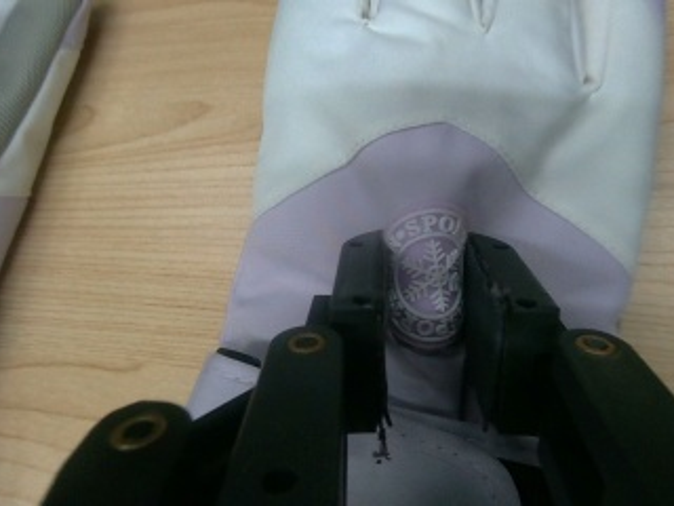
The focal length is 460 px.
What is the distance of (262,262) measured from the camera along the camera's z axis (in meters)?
0.111

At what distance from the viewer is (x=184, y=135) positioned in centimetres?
17.5

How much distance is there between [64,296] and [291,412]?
14.1 cm

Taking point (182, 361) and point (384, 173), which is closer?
point (384, 173)

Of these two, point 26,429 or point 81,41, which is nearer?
point 26,429

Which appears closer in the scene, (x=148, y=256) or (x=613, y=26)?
(x=613, y=26)

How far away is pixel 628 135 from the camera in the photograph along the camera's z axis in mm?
88

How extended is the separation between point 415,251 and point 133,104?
147 mm

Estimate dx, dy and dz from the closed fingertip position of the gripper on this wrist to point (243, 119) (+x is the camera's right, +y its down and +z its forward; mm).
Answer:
(-53, -55, 59)

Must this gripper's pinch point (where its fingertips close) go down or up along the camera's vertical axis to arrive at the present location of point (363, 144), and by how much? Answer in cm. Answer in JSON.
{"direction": "up", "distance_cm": 2.9}

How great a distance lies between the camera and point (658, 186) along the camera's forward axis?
12.3 centimetres

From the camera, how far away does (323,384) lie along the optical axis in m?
0.061

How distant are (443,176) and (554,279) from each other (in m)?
0.034

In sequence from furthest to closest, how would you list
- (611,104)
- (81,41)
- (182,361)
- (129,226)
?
(81,41), (129,226), (182,361), (611,104)

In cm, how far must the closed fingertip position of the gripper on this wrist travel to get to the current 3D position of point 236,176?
8.2

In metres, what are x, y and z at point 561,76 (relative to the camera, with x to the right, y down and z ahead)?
(0.044, -0.035, 0.086)

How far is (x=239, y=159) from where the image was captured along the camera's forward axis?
165 millimetres

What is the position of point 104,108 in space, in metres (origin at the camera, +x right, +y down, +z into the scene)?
(-0.092, -0.057, 0.189)

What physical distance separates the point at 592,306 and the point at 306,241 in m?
0.064

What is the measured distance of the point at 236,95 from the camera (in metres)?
0.174

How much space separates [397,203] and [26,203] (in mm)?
152

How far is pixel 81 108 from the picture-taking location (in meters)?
0.192

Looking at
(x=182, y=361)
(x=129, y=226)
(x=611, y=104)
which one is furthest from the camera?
(x=129, y=226)

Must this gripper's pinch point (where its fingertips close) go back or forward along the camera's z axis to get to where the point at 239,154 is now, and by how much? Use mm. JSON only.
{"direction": "forward", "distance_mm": 54}

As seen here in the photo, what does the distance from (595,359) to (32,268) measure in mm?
184

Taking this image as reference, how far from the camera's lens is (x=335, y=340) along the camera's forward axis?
71 millimetres

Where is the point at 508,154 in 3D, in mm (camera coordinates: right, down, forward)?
(34, -20, 88)
